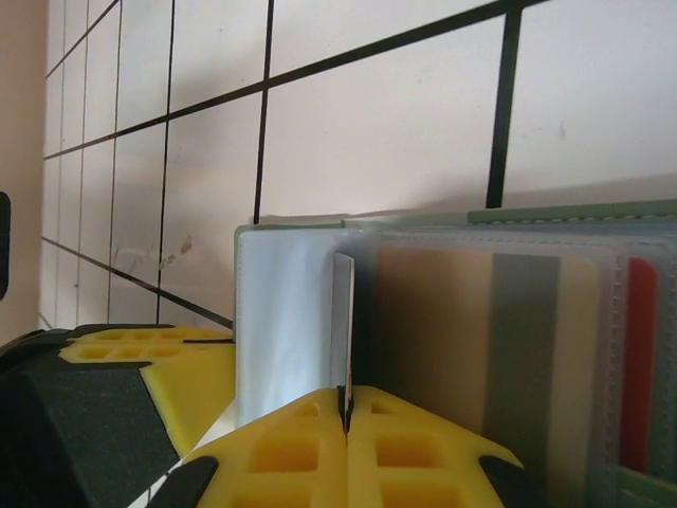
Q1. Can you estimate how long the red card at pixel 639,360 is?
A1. About 3.3 cm

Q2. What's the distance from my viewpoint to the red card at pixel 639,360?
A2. About 6.4 cm

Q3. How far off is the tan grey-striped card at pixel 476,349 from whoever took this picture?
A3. About 8.4 cm

